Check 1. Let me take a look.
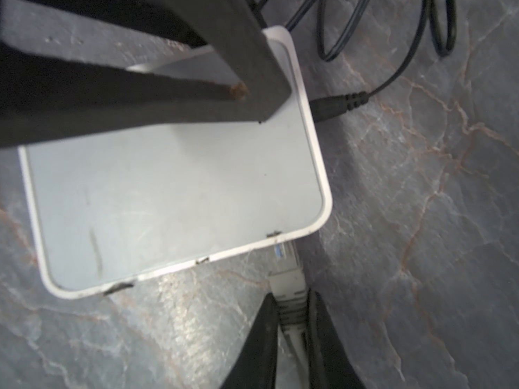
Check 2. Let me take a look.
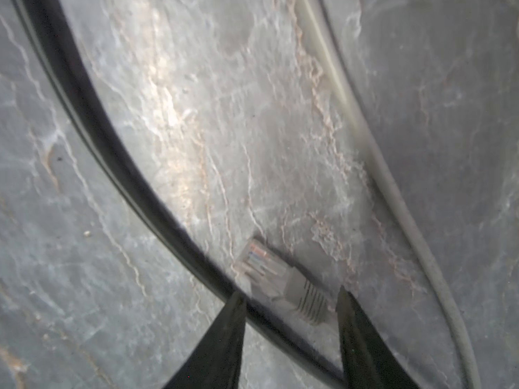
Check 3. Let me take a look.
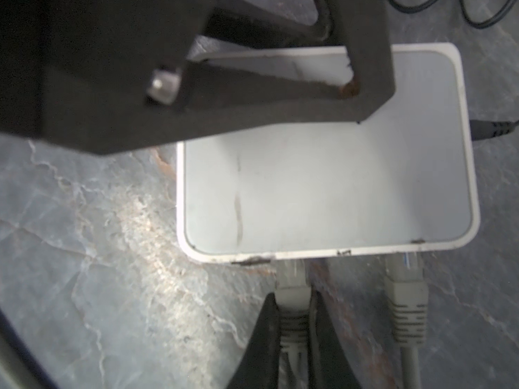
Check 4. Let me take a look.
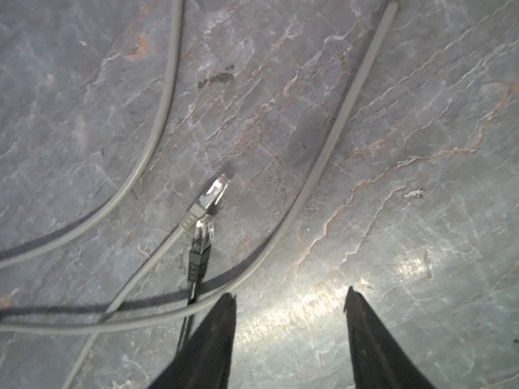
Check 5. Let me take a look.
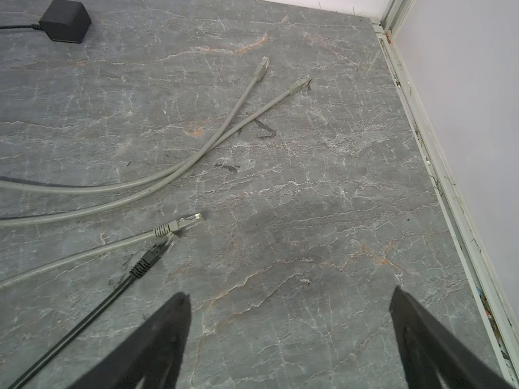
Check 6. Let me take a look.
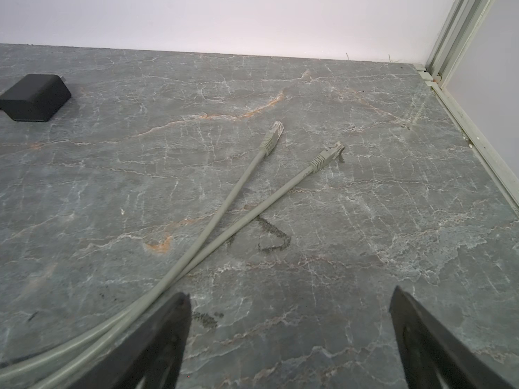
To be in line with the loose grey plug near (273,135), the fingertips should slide 1.5 cm to the left.
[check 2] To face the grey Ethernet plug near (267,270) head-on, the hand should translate 0.9 cm to the left and 0.9 cm up.
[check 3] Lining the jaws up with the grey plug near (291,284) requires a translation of 0.1 cm to the right and 1.5 cm up.
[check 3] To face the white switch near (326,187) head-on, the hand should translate 1.4 cm to the right and 4.6 cm up.
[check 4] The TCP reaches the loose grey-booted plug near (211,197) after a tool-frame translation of 4.8 cm to the left, 0.7 cm up and 6.5 cm forward.
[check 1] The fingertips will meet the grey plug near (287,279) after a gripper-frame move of 0.0 cm to the left, 1.5 cm up and 0.1 cm back.
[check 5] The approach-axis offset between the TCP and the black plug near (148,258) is 9.1 cm.
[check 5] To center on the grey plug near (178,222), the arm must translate left.
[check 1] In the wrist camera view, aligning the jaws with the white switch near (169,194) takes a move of 4.1 cm to the left and 4.4 cm up.
